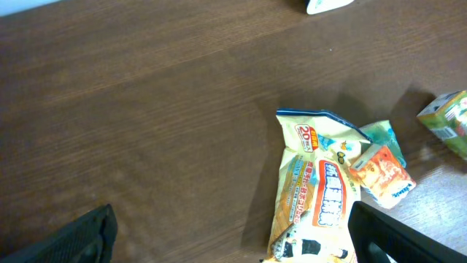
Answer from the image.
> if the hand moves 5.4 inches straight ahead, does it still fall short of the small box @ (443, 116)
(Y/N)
Y
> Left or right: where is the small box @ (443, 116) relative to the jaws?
Right, as far as I can tell.
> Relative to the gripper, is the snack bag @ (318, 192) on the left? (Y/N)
N
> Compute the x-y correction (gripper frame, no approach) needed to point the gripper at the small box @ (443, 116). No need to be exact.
To line the gripper up with the small box @ (443, 116) in its own frame, it should move 0.30 meters to the right and 0.06 meters down.
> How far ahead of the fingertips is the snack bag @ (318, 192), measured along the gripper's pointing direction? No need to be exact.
About 0.16 meters along the axis.
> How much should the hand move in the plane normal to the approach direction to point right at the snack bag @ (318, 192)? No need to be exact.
It's 0.10 meters to the right and 0.12 meters down in the gripper's frame.
